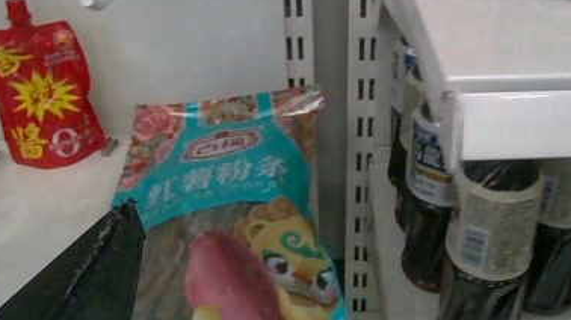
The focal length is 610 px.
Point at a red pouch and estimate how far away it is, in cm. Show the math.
Pixel: (40, 95)
Edges: (7, 2), (71, 163)
Apparent size = √((71 - 7)² + (163 - 2)²) = 173 px
Real size ≈ 17.3 cm
Distance from the camera = focal length × real size / apparent size = 610 × 17.3 / 173 = 61.0 cm
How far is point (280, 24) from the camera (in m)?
0.627
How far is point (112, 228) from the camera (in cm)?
8.9
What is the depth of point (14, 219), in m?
0.549
